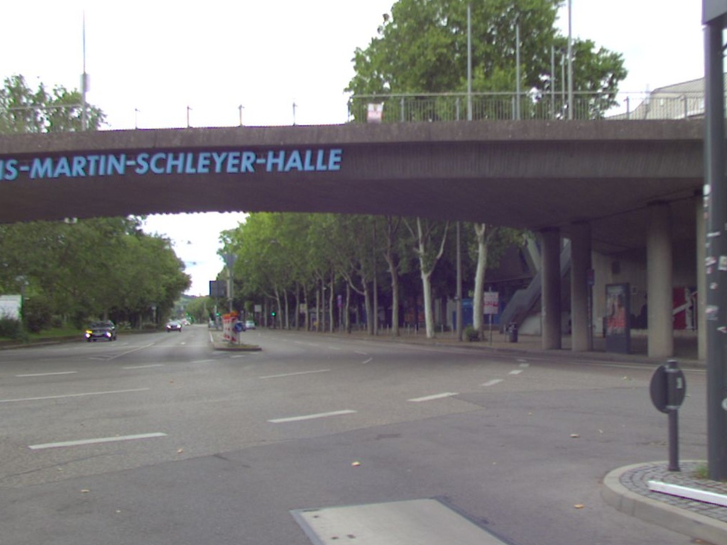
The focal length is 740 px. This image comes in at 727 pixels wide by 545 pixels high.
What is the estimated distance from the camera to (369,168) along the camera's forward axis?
72.9ft

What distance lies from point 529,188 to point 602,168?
123 inches

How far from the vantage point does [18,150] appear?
2265 centimetres

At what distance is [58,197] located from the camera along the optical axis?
26.0 metres

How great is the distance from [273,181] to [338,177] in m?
2.14

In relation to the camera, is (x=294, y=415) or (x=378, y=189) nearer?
(x=294, y=415)

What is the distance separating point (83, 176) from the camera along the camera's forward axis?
76.1 ft

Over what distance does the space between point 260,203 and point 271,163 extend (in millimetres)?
5584

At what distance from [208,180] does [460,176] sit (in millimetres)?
7690

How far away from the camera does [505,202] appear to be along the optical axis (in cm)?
2694

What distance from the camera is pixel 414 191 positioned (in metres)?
25.2

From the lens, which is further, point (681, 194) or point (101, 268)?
point (101, 268)

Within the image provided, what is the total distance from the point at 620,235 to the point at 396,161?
17972mm

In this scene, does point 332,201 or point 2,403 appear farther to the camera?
point 332,201

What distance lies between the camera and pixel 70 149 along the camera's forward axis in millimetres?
22558

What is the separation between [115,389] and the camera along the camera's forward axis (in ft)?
42.8

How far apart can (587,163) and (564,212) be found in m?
7.87

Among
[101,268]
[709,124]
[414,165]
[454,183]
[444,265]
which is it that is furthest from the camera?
[101,268]

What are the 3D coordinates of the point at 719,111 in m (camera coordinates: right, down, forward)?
(2.78, -1.22, 5.77)

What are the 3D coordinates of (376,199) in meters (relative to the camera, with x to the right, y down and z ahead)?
(0.48, -2.52, 26.75)

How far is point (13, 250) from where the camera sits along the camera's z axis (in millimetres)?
41564

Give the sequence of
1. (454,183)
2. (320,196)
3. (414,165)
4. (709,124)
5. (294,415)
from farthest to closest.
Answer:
1. (320,196)
2. (454,183)
3. (414,165)
4. (294,415)
5. (709,124)

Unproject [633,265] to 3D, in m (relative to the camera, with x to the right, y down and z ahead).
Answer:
(14.80, -0.33, 40.30)
